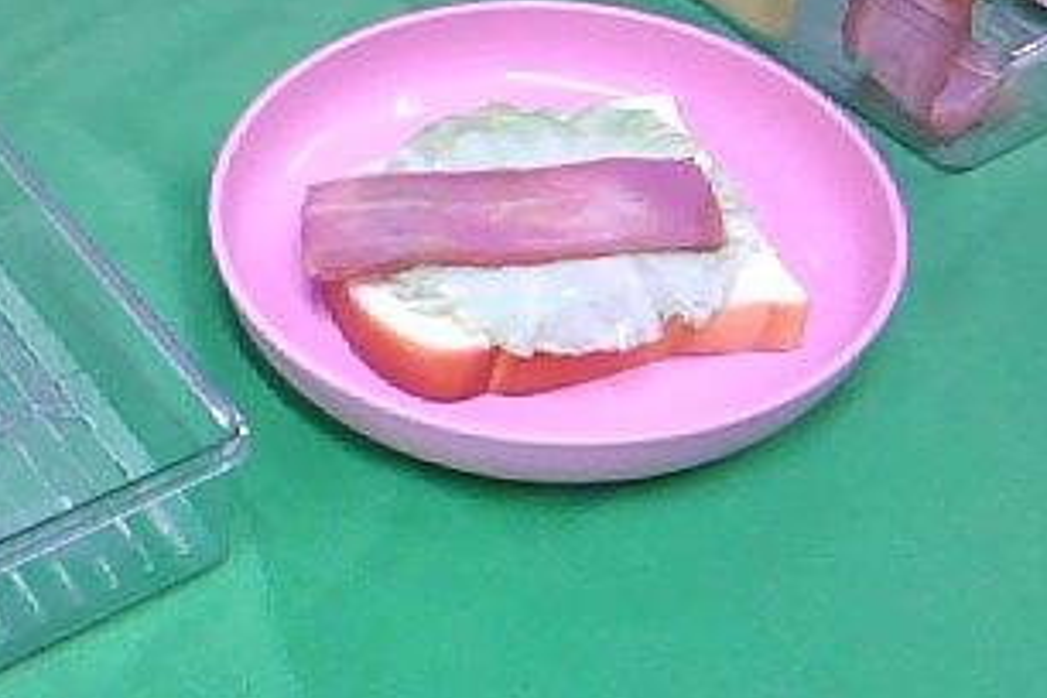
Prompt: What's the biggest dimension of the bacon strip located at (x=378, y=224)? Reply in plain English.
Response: About 12.4 cm, I think.

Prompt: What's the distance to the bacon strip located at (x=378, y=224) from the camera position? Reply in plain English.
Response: The camera is 50.7 cm from the bacon strip located at (x=378, y=224).

